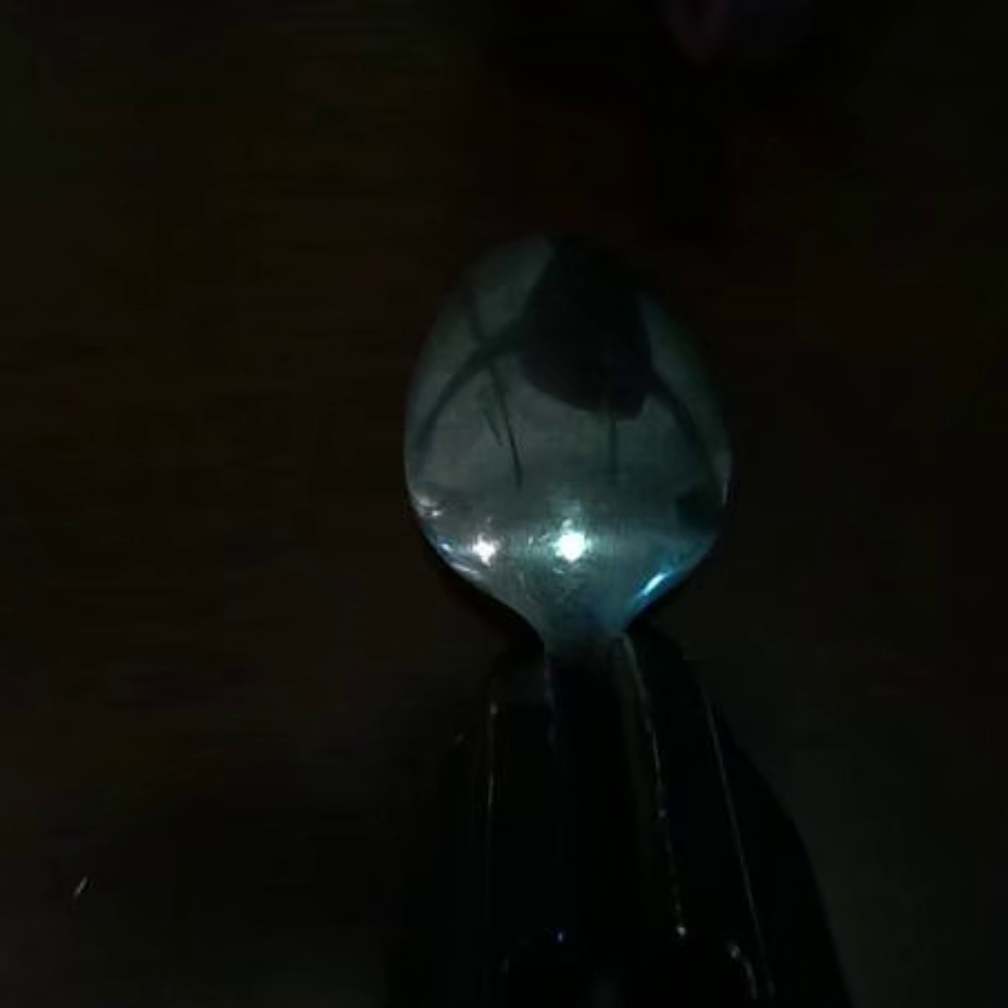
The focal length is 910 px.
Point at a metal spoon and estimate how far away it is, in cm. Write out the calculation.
Position in the image: (567, 433)
Edge pixels: (444, 312), (681, 579)
Apparent size = sqrt((681 - 444)**2 + (579 - 312)**2) = 357 px
True size ~ 4.0 cm
Distance = focal length * true size / apparent size = 910 * 4.0 / 357 = 10.2 cm
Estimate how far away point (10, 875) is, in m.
0.096
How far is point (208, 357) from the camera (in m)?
0.112
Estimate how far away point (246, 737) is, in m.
0.095
